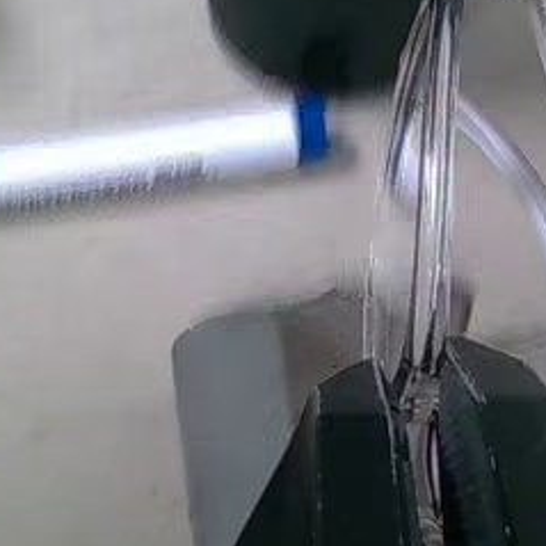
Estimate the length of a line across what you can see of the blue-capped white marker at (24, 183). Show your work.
Physical size ≈ 1.5 cm
Edge pixels: (18, 141), (28, 211)
Apparent size = sqrt((28 - 18)^2 + (211 - 141)^2) = 71 px
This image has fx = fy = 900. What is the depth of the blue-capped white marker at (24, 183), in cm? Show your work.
Distance = focal length * physical size / apparent size = 900 * 1.5 / 71 = 19.0 cm
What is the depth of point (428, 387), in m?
0.092
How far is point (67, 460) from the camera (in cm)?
16.9
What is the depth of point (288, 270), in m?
0.190
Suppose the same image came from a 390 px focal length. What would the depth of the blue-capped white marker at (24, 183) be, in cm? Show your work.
Distance = focal length * physical size / apparent size = 390 * 1.5 / 71 = 8.2 cm
